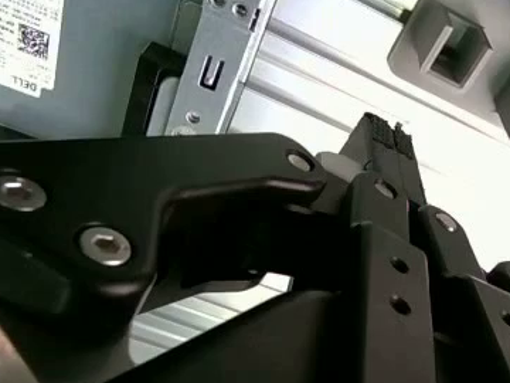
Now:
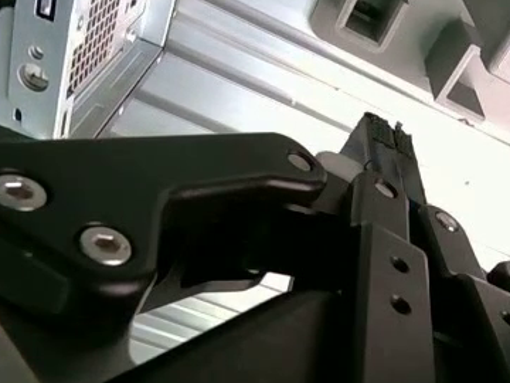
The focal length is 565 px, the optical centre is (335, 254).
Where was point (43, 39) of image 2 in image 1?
[201, 105]
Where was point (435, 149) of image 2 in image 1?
[496, 178]
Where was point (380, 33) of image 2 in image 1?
[462, 75]
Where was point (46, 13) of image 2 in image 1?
[208, 83]
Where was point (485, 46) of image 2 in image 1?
out of view
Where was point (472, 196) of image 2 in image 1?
out of view
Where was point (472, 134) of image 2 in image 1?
out of view
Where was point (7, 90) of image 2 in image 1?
hidden
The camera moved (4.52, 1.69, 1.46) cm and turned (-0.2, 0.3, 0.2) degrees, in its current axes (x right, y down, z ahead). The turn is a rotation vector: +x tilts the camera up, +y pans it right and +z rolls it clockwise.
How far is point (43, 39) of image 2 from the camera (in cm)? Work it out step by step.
In image 1: (201, 105)
Lens distortion: small
With the camera's turn undone = (201, 105) rotated by (0.2, -0.3, -0.2) degrees = (197, 103)
Disparity in x = 197 − 43 = 154 px
Pixels from centre = 197 − 335 = -138 px
Depth = (focal length × move right − pixels from centre × move ahead) ÷ disparity = (565 × 4.52 − (-138) × 1.46) ÷ 154 = (2553.8 − (-201.48)) ÷ 154 = 2755.28 ÷ 154 = 17.9 cm
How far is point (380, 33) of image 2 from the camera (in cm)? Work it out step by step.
In image 1: (462, 75)
Lens distortion: small
With the camera's turn undone = (462, 75) rotated by (0.2, -0.3, -0.2) degrees = (458, 73)
Disparity in x = 458 − 380 = 78 px
Pixels from centre = 458 − 335 = 123 px
Depth = (focal length × move right − pixels from centre × move ahead) ÷ disparity = (565 × 4.52 − 123 × 1.46) ÷ 78 = (2553.8 − 179.58) ÷ 78 = 2374.22 ÷ 78 = 30.4 cm
